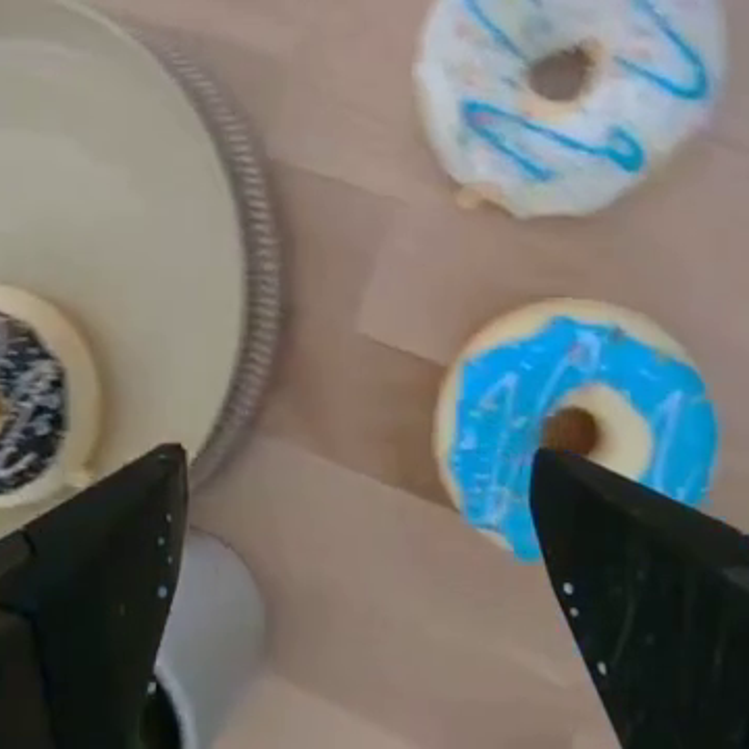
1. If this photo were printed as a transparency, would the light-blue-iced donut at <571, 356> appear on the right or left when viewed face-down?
left
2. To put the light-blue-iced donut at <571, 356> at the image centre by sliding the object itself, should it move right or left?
left
